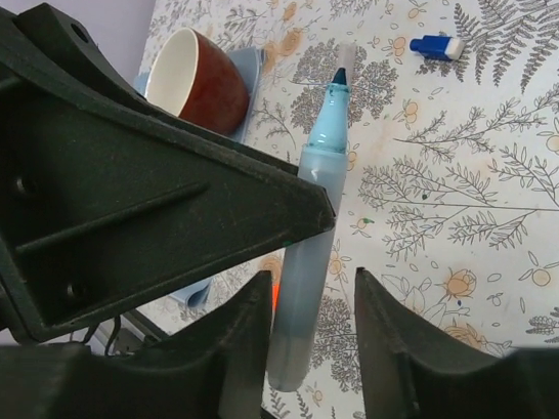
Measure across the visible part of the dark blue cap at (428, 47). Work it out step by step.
True span ~ 4.1 cm
Edges: (408, 46), (463, 49)
Span in the image = sqrt((463 - 408)**2 + (49 - 46)**2) = 55 px
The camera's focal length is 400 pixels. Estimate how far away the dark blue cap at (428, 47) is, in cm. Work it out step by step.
Distance from the camera = focal length * true span / span in the image = 400 * 4.1 / 55 = 29.8 cm
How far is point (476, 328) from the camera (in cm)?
24.2
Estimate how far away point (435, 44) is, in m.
0.279
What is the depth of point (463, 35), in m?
0.279
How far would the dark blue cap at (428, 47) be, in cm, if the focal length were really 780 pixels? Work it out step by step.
Distance from the camera = focal length * true span / span in the image = 780 * 4.1 / 55 = 58.1 cm
